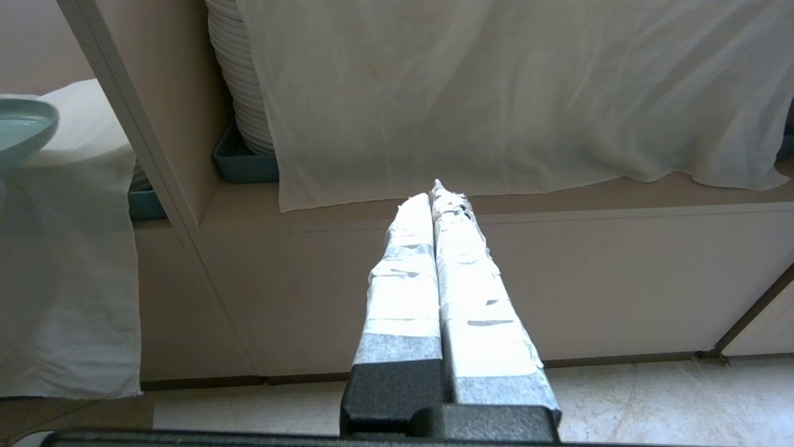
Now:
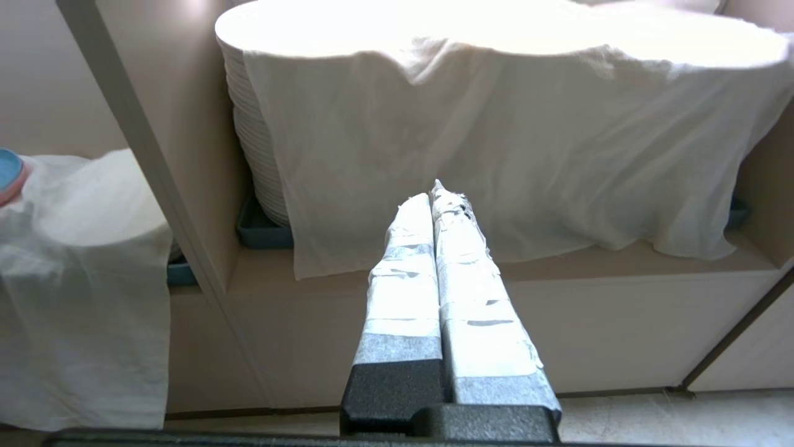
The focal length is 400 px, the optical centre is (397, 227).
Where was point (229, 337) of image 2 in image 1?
[207, 284]
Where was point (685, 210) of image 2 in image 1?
[731, 131]
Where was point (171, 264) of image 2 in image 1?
[133, 190]
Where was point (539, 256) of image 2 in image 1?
[561, 187]
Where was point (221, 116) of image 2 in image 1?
[192, 20]
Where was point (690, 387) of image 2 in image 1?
[723, 351]
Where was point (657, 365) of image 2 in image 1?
[689, 324]
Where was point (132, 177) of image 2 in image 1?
[97, 105]
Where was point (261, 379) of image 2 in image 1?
[246, 337]
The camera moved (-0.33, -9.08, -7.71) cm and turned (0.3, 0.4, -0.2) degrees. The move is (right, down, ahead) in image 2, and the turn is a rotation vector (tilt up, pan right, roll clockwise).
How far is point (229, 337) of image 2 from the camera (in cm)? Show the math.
In image 1: (207, 284)
Lens distortion: small
With the camera's turn undone = (207, 284) rotated by (-0.3, -0.4, 0.2) degrees = (203, 286)
Disparity in y = 286 - 337 = -51 px
Pixels from centre = 286 - 227 = 59 px
Depth = (focal length * move down - pixels from centre * move ahead) / disparity = (400 * (-9.08) - 59 * (-7.71)) / (-51) = (-3632 - (-454.89)) / (-51) = -3177.11 / (-51) = 62.3 cm
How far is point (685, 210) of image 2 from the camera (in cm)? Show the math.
In image 1: (731, 131)
Lens distortion: small
With the camera's turn undone = (731, 131) rotated by (-0.3, -0.4, 0.2) degrees = (726, 135)
Disparity in y = 135 - 210 = -75 px
Pixels from centre = 135 - 227 = -92 px
Depth = (focal length * move down - pixels from centre * move ahead) / disparity = (400 * (-9.08) - (-92) * (-7.71)) / (-75) = (-3632 - 709.32) / (-75) = -4341.32 / (-75) = 57.9 cm
